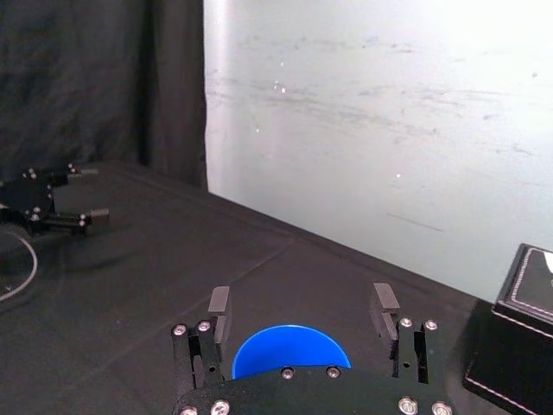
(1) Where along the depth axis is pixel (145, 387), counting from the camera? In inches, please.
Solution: Pixel (145, 387) sits about 11.1 inches away.
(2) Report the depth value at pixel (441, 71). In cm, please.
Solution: Approximately 58.7 centimetres.
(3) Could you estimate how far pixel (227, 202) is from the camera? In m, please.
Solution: I'd say 0.639 metres.
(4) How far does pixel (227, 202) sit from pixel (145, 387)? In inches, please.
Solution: Estimated: 15.5 inches.
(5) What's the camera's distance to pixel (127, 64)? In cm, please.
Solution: I'd estimate 76.8 centimetres.
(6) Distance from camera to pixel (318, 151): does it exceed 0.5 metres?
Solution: yep
